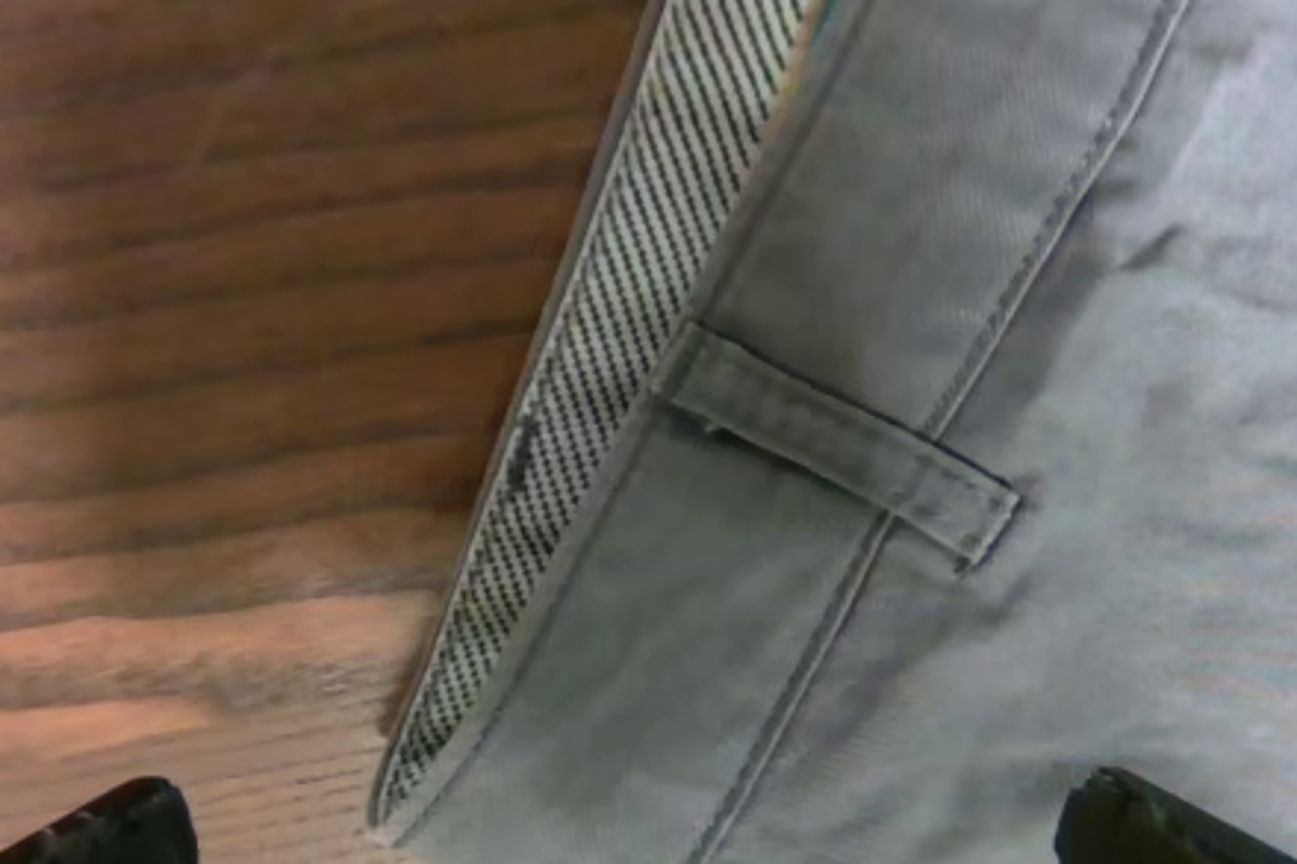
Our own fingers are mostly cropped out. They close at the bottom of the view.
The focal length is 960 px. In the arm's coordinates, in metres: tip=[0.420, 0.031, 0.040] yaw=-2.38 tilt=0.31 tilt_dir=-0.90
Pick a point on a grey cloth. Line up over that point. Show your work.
Grey cloth: at (1077, 493)
Going straight down, the gripper lands at: (613, 659)
Error right in the image ≈ 0.069 m
Error up in the image ≈ 0.026 m
Image right, in the arm's axes = (cos(yaw), sin(yaw)) = (cos(-2.38), sin(-2.38)) = (-0.724, -0.690)
Image up, in the arm's axes = (-sin(yaw), cos(yaw)) = (0.690, -0.724)
Move = error right × image right + error up × image up = 0.069 × (-0.724, -0.690) + 0.026 × (0.690, -0.724) = (-0.032, -0.066) m
New position = tip + move = (0.420, 0.031) + (-0.032, -0.066) = (0.388, -0.035) m
Distance to move = √((-0.032)² + (-0.066)²) = 0.073 m
Already lined up (within 0.02 m)? 0.073 ≥ 0.02, so no
